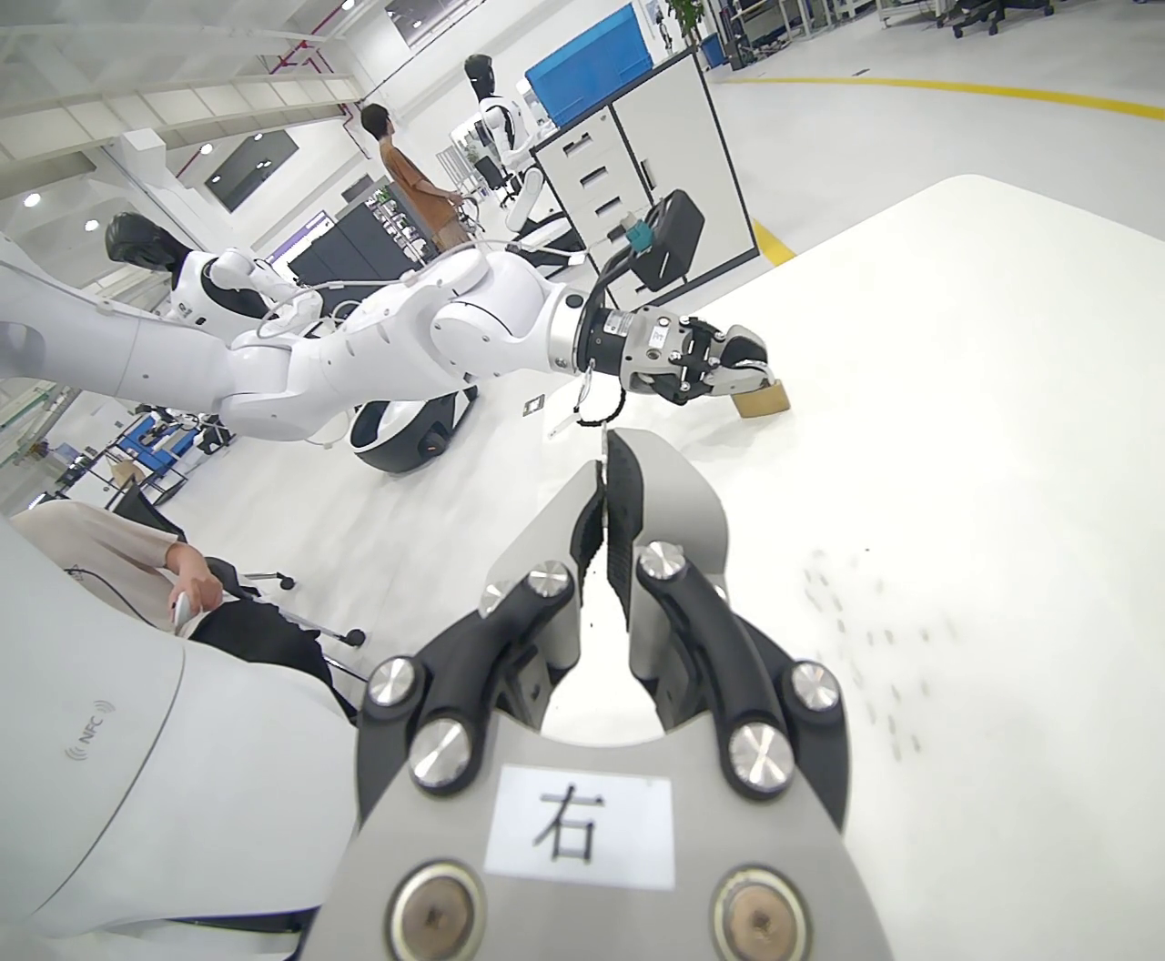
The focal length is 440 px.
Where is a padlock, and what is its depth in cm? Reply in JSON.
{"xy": [764, 396], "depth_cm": 37.9}
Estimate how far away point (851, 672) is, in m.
0.23
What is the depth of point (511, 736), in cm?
6.0
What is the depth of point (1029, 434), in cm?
25.8
